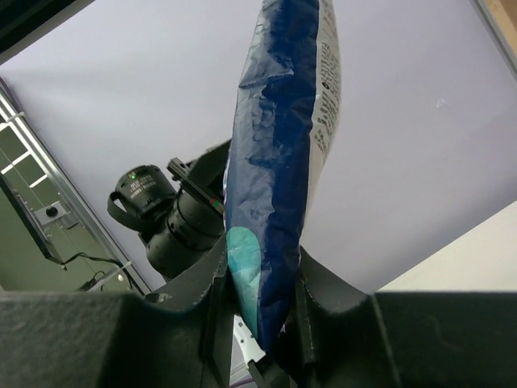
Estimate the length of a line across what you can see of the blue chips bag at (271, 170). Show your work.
Actual span ≈ 2.9 cm
Edge pixels: (228, 164), (317, 178)
Span in pixels = √((317 - 228)² + (178 - 164)²) = 90 px
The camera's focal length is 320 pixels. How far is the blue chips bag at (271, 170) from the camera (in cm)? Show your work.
Depth = focal length × actual span / span in pixels = 320 × 2.9 / 90 = 10.3 cm
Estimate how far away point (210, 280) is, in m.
0.089
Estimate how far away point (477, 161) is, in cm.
75.0
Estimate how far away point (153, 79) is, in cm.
73.8
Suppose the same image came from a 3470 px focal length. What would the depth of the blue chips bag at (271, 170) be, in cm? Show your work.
Depth = focal length × actual span / span in pixels = 3470 × 2.9 / 90 = 111.8 cm
